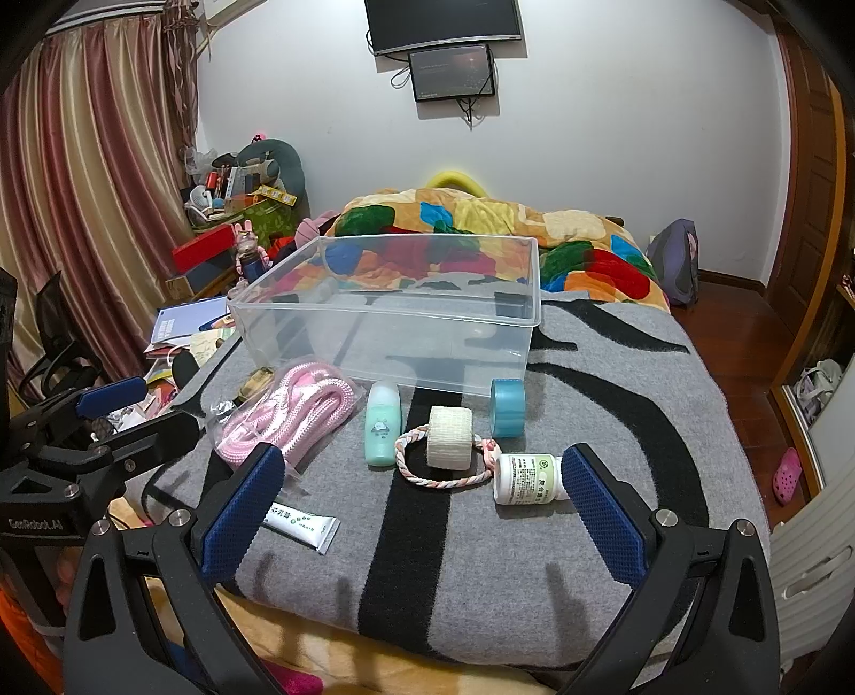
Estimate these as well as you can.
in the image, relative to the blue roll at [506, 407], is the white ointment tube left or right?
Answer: left
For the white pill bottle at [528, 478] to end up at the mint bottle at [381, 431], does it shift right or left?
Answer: left
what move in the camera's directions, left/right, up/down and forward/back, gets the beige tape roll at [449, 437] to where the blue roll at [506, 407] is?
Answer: 3.6cm to the right; 1.4cm up; 1.5cm forward
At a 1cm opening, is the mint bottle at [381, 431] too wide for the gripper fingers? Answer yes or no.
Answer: yes
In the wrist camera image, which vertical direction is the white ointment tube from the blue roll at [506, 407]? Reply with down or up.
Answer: down
